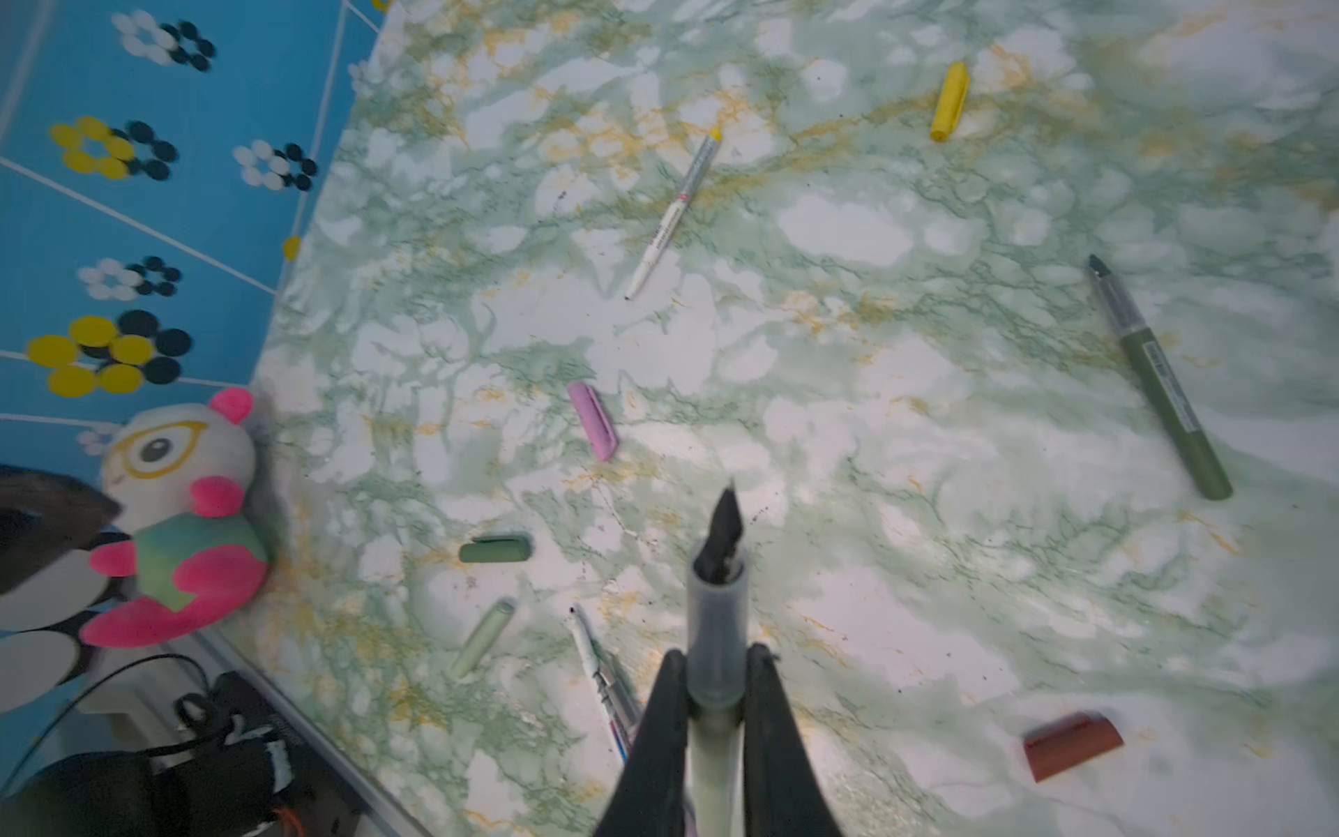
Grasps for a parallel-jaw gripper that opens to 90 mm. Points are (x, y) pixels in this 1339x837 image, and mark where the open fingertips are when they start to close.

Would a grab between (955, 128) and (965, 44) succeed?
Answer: No

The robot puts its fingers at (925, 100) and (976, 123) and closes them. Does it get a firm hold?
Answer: Yes

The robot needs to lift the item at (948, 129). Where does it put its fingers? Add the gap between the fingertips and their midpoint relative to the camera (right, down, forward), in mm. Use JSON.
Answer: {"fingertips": [[921, 166], [980, 50]], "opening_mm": 75, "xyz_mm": [147, -170, 284]}

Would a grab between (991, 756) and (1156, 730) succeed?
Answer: Yes

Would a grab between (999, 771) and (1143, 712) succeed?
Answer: Yes

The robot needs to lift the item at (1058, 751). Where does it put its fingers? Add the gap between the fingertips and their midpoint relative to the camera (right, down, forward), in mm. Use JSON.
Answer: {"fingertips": [[1042, 702], [1094, 781]], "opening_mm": 34, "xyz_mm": [168, 148, 220]}

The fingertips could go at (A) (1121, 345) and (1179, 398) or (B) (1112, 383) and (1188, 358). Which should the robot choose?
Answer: B

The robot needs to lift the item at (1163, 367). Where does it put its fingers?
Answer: [[1112, 381], [1186, 358]]

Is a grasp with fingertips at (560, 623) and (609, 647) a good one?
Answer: No

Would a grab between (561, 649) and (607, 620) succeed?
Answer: Yes

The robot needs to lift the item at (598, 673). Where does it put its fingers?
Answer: [[589, 697], [621, 661]]

